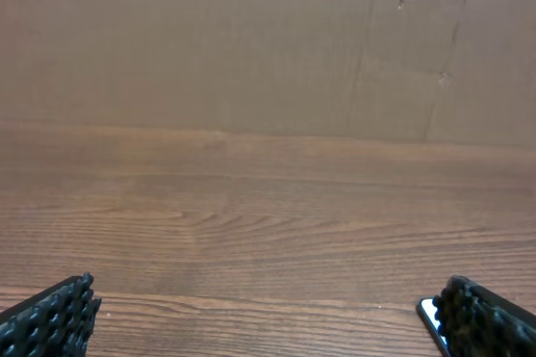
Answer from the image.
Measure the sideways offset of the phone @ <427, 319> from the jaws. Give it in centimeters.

It comes to 14.6cm right.

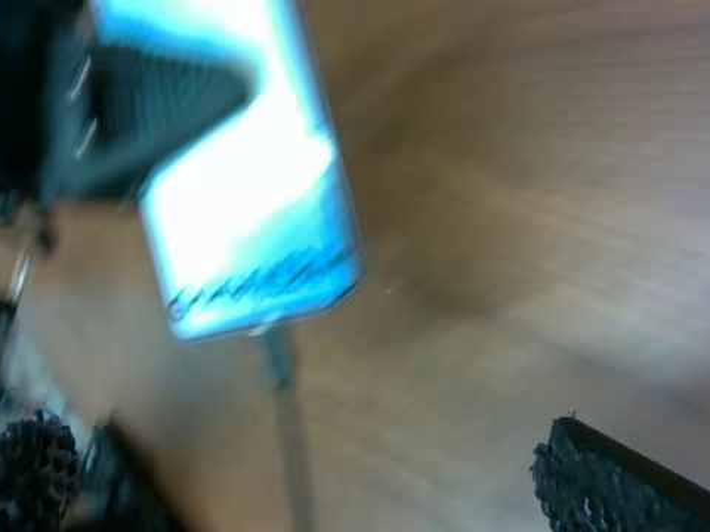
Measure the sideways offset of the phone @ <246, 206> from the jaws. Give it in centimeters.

It comes to 2.5cm left.

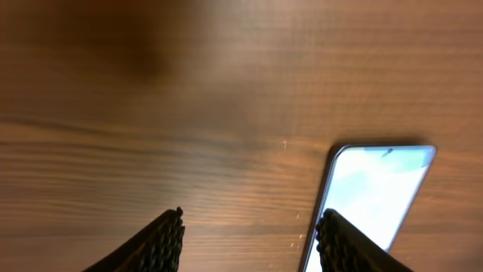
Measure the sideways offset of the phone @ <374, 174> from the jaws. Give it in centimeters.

It comes to 9.6cm right.

